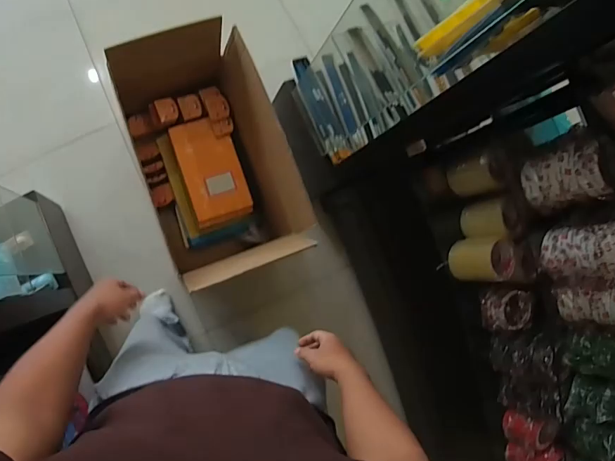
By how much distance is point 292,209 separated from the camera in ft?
3.737

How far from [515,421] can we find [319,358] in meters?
0.690

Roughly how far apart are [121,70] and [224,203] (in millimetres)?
509

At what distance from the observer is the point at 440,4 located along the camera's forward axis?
102.1 cm

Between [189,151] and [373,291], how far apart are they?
0.744 m

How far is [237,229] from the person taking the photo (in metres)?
1.366

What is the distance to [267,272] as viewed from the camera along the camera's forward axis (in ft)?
4.564

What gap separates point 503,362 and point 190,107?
114.0 cm

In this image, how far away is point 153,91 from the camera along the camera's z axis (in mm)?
1123

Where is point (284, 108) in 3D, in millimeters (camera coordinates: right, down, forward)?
(-63, -378, 1305)

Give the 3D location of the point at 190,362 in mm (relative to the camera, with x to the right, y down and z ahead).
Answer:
(-164, 193, 588)

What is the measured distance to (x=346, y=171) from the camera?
4.054 ft

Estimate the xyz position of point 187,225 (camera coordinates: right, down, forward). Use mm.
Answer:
(-387, -18, 1352)

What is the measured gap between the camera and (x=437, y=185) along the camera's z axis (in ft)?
3.343

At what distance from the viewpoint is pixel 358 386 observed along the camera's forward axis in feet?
1.933

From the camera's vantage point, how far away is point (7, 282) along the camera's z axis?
0.655 m
